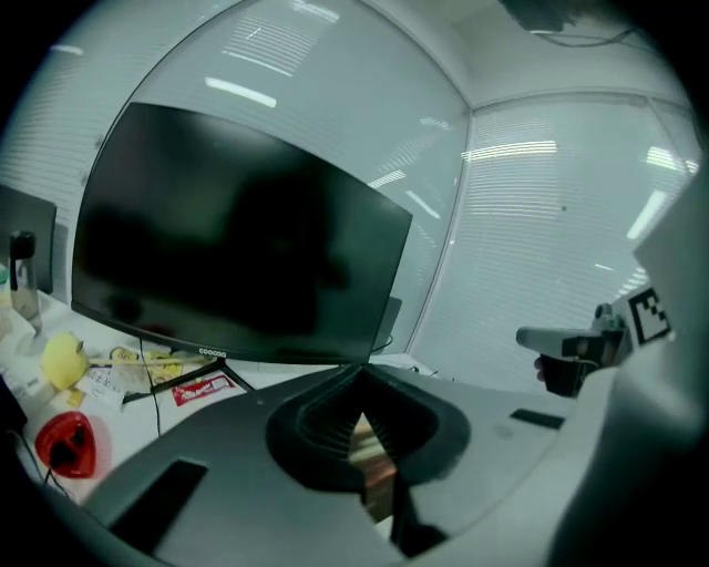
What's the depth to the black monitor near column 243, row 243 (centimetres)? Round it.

Approx. 21 centimetres.

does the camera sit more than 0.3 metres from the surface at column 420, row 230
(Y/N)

Y.

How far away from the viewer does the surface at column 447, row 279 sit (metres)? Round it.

Approx. 0.73 metres.

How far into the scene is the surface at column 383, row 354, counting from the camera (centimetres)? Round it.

Approx. 67 centimetres.

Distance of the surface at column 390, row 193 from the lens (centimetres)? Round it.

Approx. 53 centimetres.

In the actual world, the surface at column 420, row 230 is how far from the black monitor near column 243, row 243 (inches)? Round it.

Approx. 25 inches.

